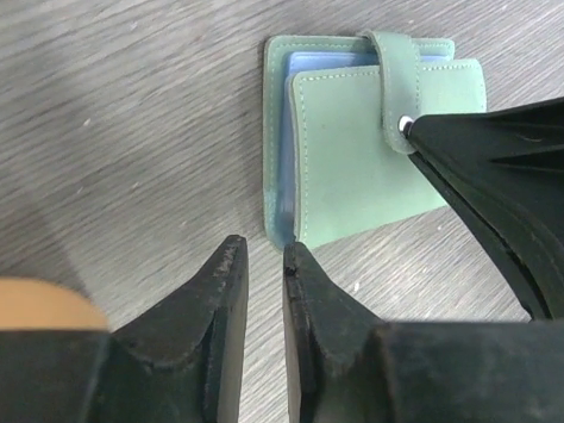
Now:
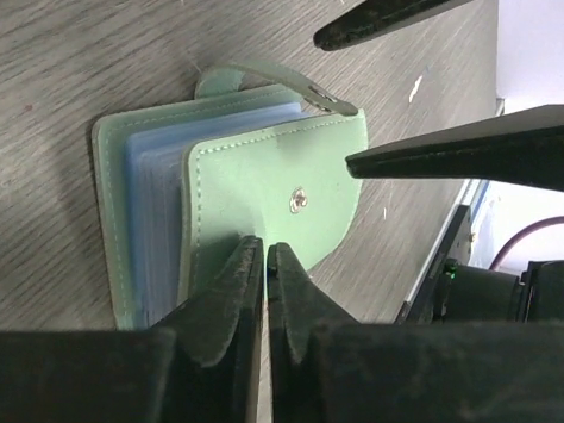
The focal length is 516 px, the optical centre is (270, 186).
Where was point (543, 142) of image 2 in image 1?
moved
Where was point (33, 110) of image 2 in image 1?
[201, 40]
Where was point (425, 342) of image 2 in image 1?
on the gripper
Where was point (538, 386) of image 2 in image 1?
on the gripper
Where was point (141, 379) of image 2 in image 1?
on the gripper
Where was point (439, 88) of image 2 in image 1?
out of view
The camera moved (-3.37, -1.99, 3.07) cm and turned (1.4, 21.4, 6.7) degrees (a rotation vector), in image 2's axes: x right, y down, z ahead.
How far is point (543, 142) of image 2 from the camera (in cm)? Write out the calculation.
Same point in image 1: it moved, so can't triangulate
Depth by eye ≈ 10.9 cm
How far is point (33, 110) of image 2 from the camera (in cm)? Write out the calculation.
Same point in image 1: (201, 40)
Lens distortion: small
Corrected for the turn = (201, 40) rotated by (-1.4, -21.4, -6.7) degrees = (-34, 57)
Disparity in x = -34 - 33 = -67 px
Pixels from centre = -34 - 270 = -304 px
Depth = (focal length · move right - pixels from centre · move ahead) / disparity = (516 · (-3.37) - (-304) · 3.07) / (-67) = (-1738.92 - (-933.28)) / (-67) = -805.64 / (-67) = 12.0 cm
